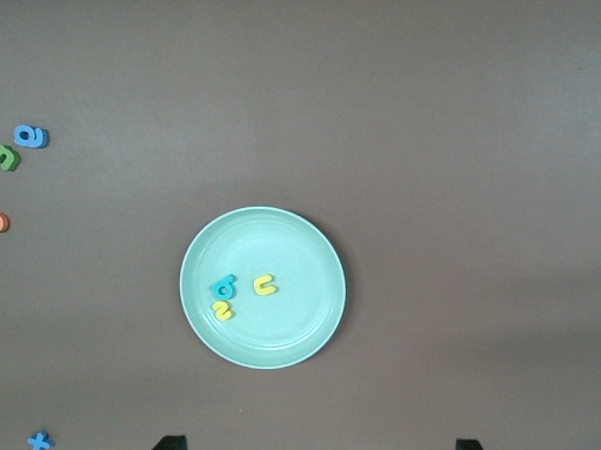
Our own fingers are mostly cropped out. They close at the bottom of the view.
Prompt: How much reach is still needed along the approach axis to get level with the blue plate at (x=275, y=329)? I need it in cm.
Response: Estimated 41 centimetres.

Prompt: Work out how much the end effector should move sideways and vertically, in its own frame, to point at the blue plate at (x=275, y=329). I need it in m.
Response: Go 0.09 metres left and 0.05 metres down.

